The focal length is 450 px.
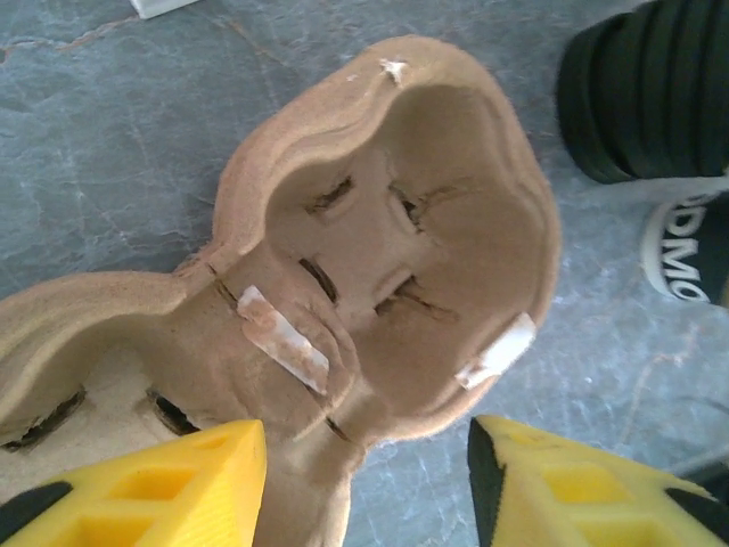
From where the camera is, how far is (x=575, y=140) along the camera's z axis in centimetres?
23.9

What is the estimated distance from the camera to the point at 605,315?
267 mm

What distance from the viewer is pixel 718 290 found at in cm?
25.2

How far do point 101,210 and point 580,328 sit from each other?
0.803ft

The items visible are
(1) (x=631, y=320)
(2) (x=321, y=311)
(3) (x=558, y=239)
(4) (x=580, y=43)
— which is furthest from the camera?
(1) (x=631, y=320)

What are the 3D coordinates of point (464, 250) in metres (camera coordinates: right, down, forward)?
(0.039, -0.009, 0.167)

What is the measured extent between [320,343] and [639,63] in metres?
0.20

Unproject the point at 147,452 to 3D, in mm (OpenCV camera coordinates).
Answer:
(-36, 30, 75)

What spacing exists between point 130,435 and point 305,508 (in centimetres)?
5.5

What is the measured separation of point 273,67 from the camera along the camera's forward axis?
16.8cm

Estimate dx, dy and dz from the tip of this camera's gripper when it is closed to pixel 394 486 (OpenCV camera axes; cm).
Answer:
(1.5, 6.0, 10.7)

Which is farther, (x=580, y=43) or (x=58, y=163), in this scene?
(x=580, y=43)

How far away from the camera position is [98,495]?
63mm

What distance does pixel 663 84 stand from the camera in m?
0.20

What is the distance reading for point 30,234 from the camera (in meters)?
0.14

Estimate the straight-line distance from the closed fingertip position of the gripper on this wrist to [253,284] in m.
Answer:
0.05

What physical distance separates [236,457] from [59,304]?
47 mm

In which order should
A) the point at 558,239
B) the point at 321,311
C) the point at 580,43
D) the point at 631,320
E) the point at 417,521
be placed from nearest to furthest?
1. the point at 321,311
2. the point at 558,239
3. the point at 417,521
4. the point at 580,43
5. the point at 631,320

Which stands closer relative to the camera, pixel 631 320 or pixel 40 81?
pixel 40 81

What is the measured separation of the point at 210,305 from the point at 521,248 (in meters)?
0.10

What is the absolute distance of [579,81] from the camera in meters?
0.23

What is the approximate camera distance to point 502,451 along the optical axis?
7.3cm

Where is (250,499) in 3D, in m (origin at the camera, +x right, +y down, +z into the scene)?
(-0.021, 0.043, 0.085)

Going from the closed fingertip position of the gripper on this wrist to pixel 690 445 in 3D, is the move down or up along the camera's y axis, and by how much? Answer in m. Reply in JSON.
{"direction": "down", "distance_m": 0.088}

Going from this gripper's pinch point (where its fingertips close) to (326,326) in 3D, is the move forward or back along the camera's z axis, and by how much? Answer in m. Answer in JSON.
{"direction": "forward", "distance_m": 0.029}

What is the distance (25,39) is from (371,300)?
13.7cm

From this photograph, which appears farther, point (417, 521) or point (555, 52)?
point (555, 52)
